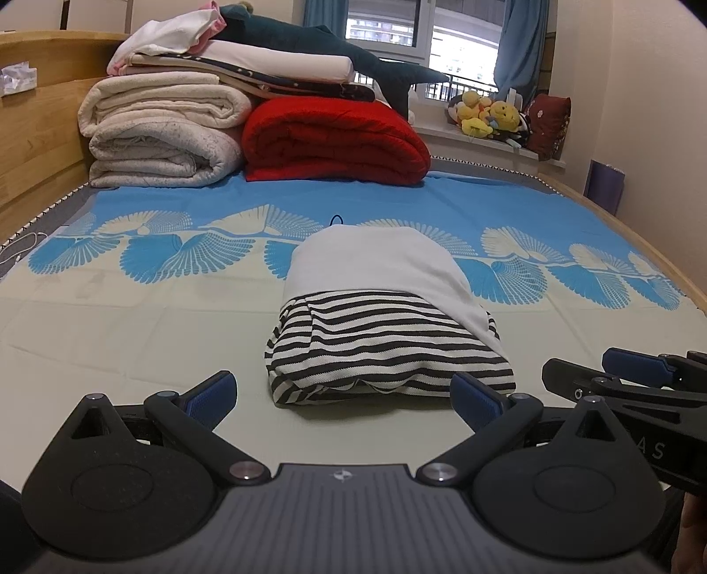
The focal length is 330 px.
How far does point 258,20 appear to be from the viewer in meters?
0.801

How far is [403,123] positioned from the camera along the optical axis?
0.915 metres

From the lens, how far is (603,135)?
1160mm

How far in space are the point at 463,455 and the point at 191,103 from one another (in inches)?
42.07

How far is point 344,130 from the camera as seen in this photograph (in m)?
0.845

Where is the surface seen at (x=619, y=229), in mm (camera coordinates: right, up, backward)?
(1041, 254, -915)

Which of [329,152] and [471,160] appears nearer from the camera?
[329,152]

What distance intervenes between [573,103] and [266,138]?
151.6 centimetres

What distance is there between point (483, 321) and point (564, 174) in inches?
62.38

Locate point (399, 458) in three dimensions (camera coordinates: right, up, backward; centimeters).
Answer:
(4.8, -14.9, -27.4)

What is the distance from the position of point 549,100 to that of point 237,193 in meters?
1.613

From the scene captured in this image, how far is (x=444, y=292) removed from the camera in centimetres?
39.8

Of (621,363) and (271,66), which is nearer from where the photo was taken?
(621,363)

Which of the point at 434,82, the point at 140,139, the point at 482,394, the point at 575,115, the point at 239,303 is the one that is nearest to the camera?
the point at 482,394

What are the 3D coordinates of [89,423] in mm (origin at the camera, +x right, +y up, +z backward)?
(-75, -37, -68)

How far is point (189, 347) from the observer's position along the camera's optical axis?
0.366m

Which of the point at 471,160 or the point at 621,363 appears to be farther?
the point at 471,160

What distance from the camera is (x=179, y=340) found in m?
0.374

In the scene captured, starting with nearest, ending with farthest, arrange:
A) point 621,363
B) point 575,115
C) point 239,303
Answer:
point 621,363, point 239,303, point 575,115

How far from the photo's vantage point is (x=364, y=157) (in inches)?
35.95

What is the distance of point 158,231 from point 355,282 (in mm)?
480

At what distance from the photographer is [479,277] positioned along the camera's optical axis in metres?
0.572

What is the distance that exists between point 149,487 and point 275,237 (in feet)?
1.959
